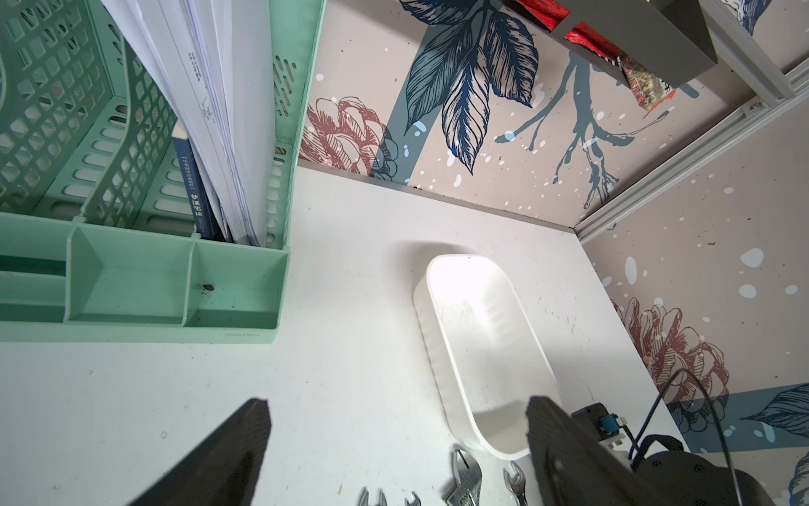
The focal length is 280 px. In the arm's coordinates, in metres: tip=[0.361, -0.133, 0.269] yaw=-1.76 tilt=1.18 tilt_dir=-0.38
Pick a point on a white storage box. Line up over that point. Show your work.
White storage box: pixel (487, 357)
Going straight down, the gripper lands at: (287, 458)
Error right in the image ≈ 0.271 m
Error up in the image ≈ 0.128 m
Image right, in the arm's axes = (cos(yaw), sin(yaw)) = (cos(-1.76), sin(-1.76)) = (-0.188, -0.982)
Image up, in the arm's axes = (-sin(yaw), cos(yaw)) = (0.982, -0.188)
Move = error right · image right + error up · image up = 0.271 · (-0.188, -0.982) + 0.128 · (0.982, -0.188) = (0.075, -0.290) m
Goal = tip + move = (0.361, -0.133) + (0.075, -0.290) = (0.436, -0.423) m
Length of the move = √(0.075² + (-0.290)²) = 0.300 m
Lined up already (within 0.02 m)? 0.300 ≥ 0.02, so no
